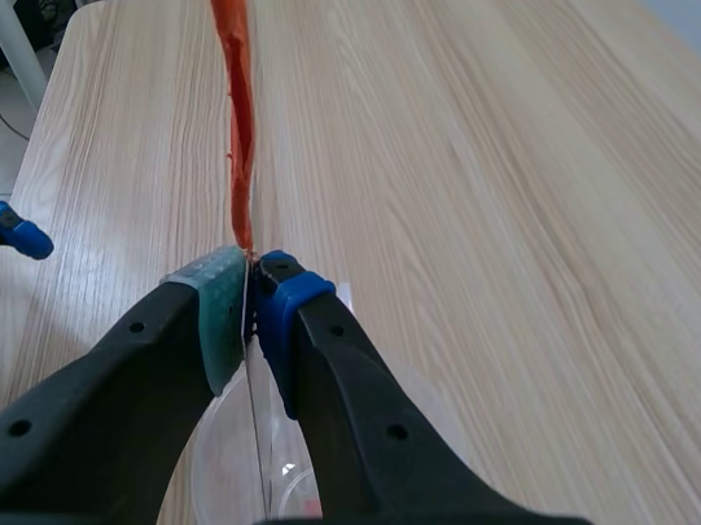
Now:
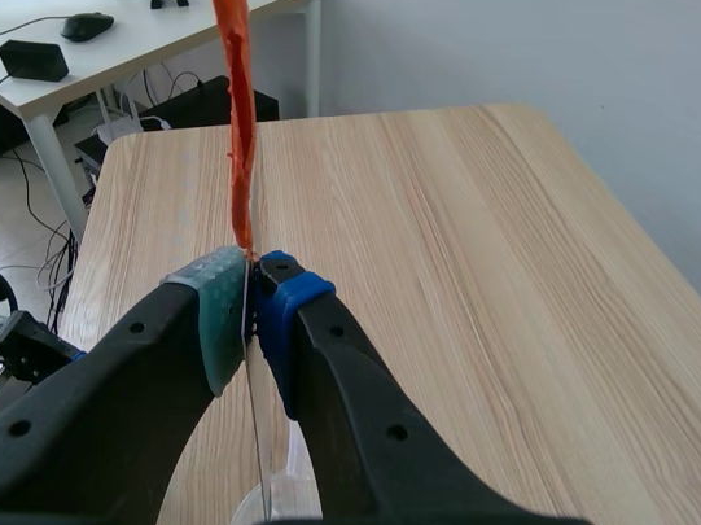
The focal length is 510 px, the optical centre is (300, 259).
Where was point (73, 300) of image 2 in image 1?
[24, 177]
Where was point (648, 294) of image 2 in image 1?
out of view
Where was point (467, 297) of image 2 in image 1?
[514, 161]
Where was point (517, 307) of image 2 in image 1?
[579, 171]
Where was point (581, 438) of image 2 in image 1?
[674, 320]
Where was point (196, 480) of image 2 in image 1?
hidden
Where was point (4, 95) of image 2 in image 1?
out of view
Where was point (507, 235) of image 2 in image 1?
[560, 92]
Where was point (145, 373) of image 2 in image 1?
on the gripper
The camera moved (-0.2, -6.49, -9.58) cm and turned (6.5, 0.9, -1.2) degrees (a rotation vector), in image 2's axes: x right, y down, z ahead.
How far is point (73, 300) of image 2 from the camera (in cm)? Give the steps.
In image 1: (24, 177)
Lens distortion: small
Corrected for the turn = (24, 177) rotated by (-6.5, -0.9, 1.2) degrees = (18, 229)
Parallax in y = 229 − 300 = -71 px
Pixels from centre = 229 − 259 = -30 px
Depth = (focal length × move down − pixels from centre × move ahead) / parallax = (510 × (-6.49) − (-30) × (-9.58)) / (-71) = (-3309.9 − 287.4) / (-71) = -3597.3 / (-71) = 50.7 cm
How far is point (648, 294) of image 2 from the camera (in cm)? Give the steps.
In image 1: out of view, so can't triangulate
Estimated depth ≈ 49.0 cm
